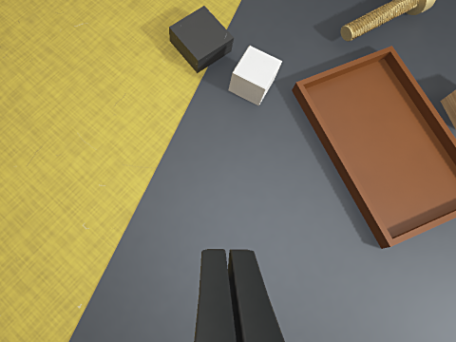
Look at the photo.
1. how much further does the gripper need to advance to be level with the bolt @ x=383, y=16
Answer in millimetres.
around 312 mm
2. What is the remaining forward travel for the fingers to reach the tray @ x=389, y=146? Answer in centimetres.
around 22.9 cm
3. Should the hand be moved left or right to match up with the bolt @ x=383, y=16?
right
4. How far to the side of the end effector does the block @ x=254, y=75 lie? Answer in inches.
right: 1.8 in
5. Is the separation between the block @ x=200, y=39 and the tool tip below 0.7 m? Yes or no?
yes
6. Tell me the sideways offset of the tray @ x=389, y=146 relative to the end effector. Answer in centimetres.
right: 16.9 cm
